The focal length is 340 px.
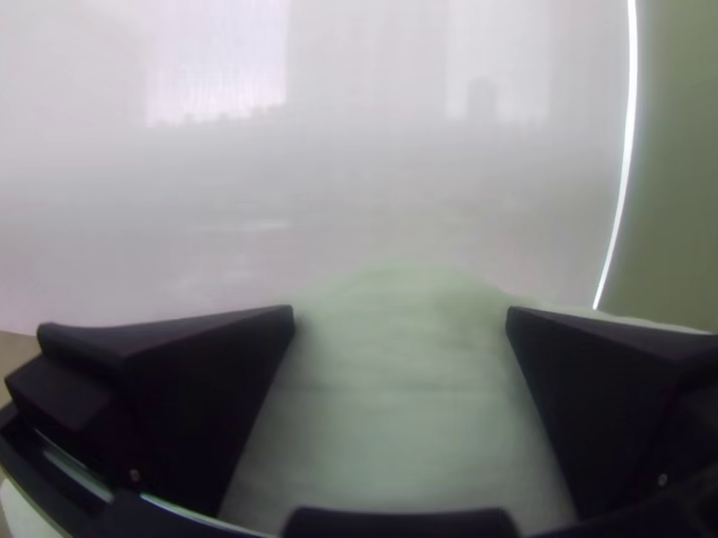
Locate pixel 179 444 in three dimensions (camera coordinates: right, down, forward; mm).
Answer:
(-37, 36, 56)

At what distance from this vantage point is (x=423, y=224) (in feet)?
1.357

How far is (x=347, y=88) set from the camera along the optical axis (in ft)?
1.095

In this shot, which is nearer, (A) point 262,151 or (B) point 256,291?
(A) point 262,151

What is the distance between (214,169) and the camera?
1.139 ft

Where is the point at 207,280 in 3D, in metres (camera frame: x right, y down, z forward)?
(-0.187, 0.018, 0.396)

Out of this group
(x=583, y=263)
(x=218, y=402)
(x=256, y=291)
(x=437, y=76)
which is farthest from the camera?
(x=583, y=263)

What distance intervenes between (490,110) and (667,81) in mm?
407

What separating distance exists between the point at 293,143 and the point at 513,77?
28.4cm

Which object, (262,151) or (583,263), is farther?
(583,263)

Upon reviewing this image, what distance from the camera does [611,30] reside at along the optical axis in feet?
1.062

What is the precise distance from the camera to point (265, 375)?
0.307ft

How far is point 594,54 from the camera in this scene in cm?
34.2

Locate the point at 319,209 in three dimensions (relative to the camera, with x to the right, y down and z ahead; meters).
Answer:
(-0.045, -0.067, 0.385)

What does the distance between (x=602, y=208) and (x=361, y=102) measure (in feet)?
1.408

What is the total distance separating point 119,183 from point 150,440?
400mm

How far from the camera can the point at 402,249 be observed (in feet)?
1.383

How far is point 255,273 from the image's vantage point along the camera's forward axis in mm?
402

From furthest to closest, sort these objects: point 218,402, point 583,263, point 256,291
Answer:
1. point 583,263
2. point 256,291
3. point 218,402

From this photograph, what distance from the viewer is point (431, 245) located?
1.399 feet

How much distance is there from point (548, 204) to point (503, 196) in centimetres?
8.6

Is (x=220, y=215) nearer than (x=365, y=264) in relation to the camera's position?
Yes

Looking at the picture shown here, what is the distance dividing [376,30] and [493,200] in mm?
260
